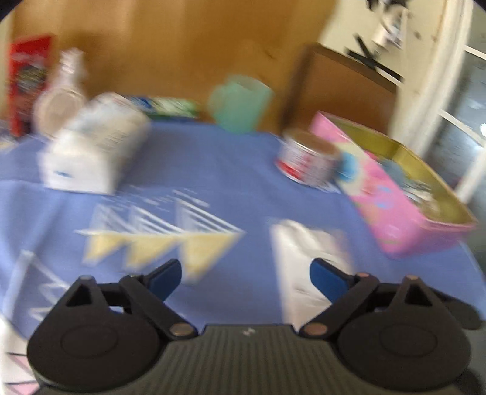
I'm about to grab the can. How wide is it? 8.6 cm.
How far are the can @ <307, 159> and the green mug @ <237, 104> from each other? 17.6 cm.
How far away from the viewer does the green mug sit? 37.4 cm.
